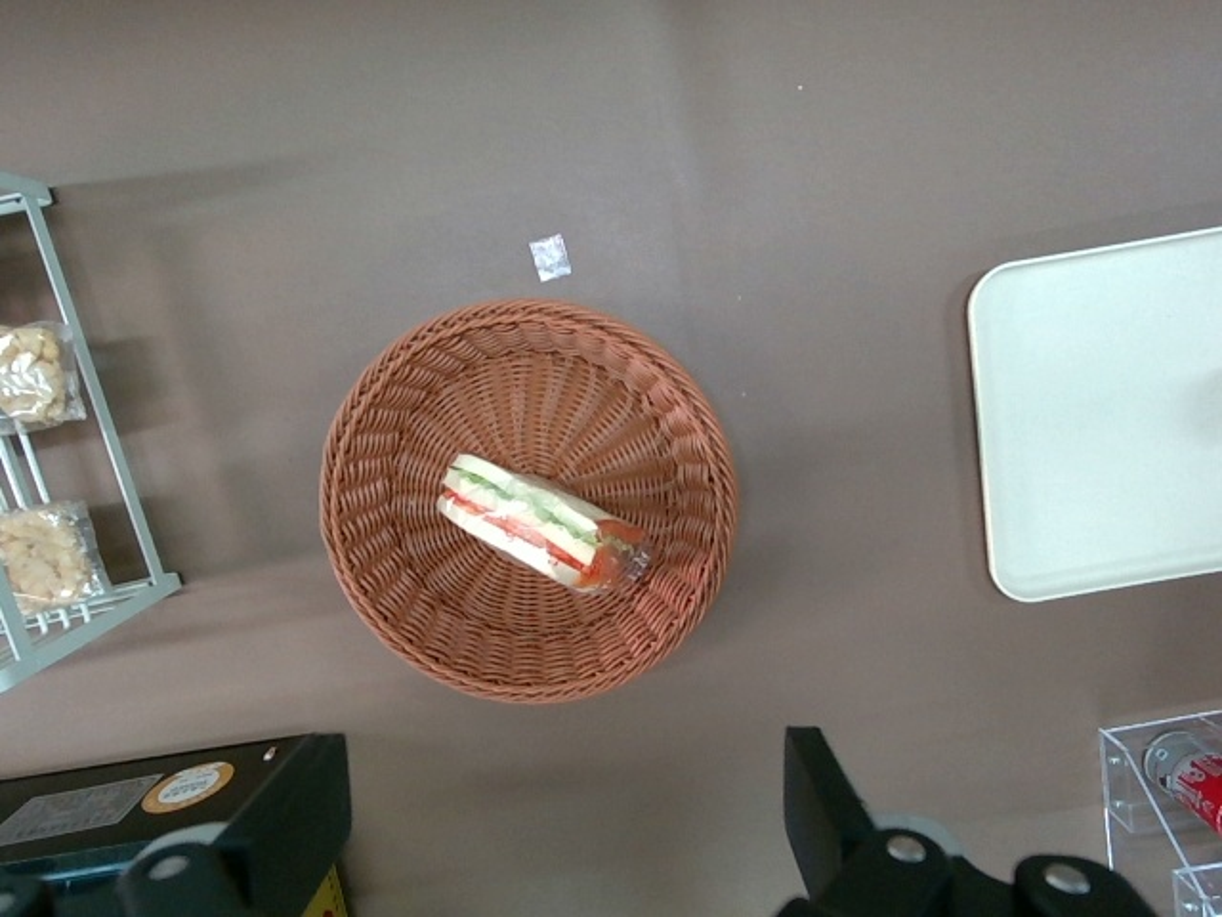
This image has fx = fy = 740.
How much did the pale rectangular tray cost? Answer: Can't tell from the photo.
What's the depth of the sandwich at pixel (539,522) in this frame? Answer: 48cm
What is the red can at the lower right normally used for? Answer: It is normally used to hold a drink.
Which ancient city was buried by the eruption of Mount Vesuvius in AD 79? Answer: The Roman city of Pompeii was buried by the eruption.
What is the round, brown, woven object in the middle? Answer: It is a wicker basket.
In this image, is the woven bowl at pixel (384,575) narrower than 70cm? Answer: yes
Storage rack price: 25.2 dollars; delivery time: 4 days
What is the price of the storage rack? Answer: 25.2 dollars
